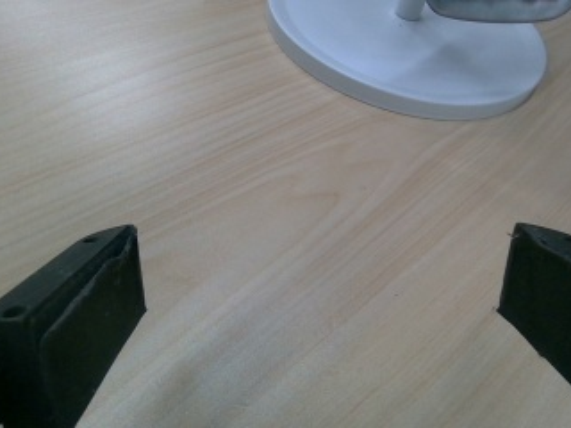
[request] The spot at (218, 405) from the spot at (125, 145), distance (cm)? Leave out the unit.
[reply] 13.2
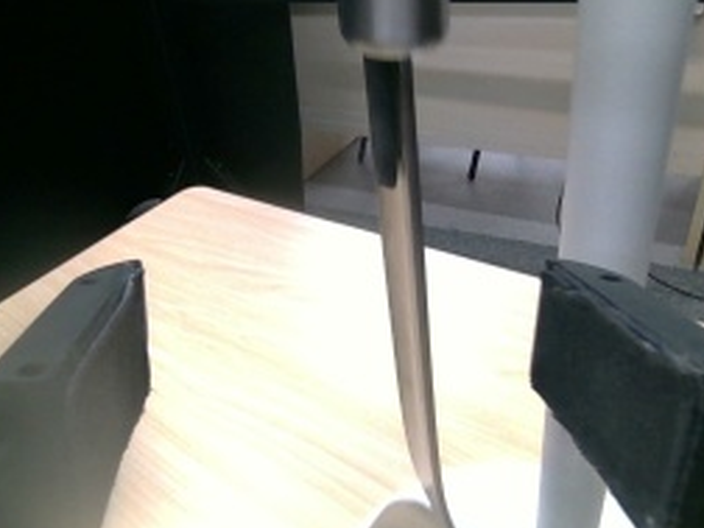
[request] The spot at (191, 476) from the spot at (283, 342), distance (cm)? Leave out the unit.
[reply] 13.2
